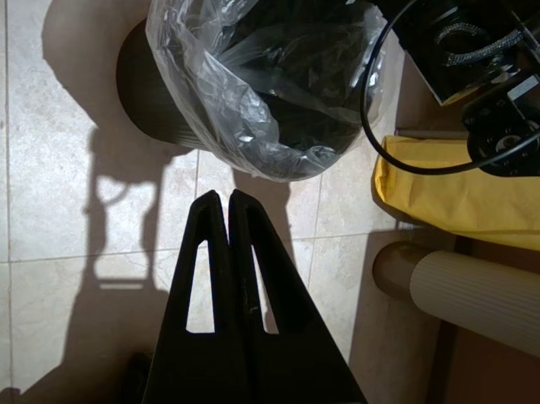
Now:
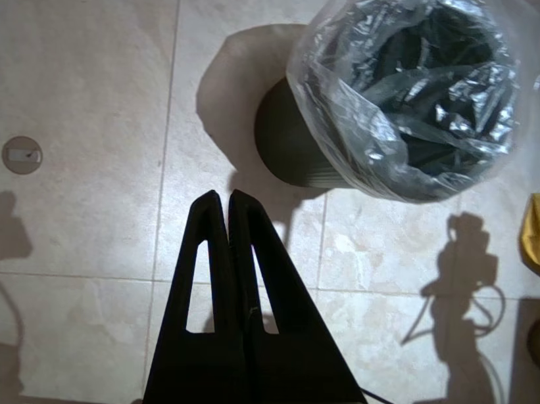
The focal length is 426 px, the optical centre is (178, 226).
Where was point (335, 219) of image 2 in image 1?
[209, 175]
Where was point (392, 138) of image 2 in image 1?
[263, 119]
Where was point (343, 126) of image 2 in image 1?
[209, 104]
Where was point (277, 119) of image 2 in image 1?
[140, 72]
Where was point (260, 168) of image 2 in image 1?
[125, 124]
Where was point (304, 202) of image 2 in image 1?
[176, 159]
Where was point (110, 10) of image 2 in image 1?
out of view
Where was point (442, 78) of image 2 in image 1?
[315, 39]
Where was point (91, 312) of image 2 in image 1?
out of view
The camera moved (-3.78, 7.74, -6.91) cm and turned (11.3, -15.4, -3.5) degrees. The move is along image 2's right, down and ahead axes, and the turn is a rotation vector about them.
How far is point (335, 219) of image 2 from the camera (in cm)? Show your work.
Match in image 1: (209, 175)
Lens distortion: small
With the camera's turn undone = (209, 175) rotated by (-11.3, 15.4, 3.5) degrees = (330, 265)
Shift in y = 265 - 219 = 46 px
Pixels from centre = 265 - 226 = 39 px
Depth = (focal length · move down - pixels from centre · move ahead) / shift = (426 · 7.74 - 39 · (-6.91)) / 46 = (3297.24 - (-269.49)) / 46 = 3566.73 / 46 = 77.5 cm
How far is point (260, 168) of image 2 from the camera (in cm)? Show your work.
Match in image 1: (125, 124)
Lens distortion: small
With the camera's turn undone = (125, 124) rotated by (-11.3, 15.4, 3.5) degrees = (244, 211)
Shift in y = 211 - 168 = 43 px
Pixels from centre = 211 - 226 = -15 px
Depth = (focal length · move down - pixels from centre · move ahead) / shift = (426 · 7.74 - (-15) · (-6.91)) / 43 = (3297.24 - 103.65) / 43 = 3193.59 / 43 = 74.3 cm
